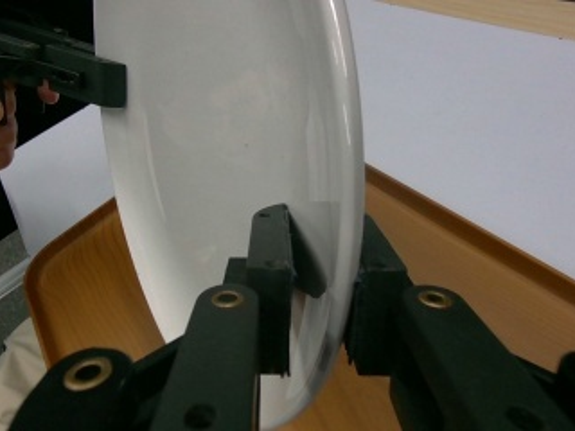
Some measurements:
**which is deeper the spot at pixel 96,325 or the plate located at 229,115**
the spot at pixel 96,325

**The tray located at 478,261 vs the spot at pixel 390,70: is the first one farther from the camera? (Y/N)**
N

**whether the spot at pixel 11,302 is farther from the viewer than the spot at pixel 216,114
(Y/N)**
Y

